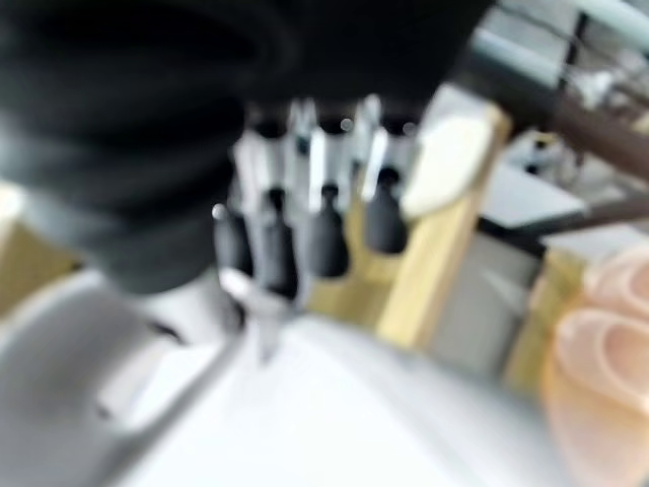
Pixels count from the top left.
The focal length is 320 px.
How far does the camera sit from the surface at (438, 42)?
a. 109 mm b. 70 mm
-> b.
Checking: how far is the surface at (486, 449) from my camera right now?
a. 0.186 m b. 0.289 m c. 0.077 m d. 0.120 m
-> d.
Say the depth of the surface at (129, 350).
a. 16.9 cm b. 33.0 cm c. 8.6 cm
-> a.
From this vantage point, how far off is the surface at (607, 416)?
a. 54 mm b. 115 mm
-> b.
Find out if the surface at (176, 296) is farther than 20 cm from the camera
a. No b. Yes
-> a.
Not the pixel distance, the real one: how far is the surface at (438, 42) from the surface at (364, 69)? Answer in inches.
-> 0.7 in
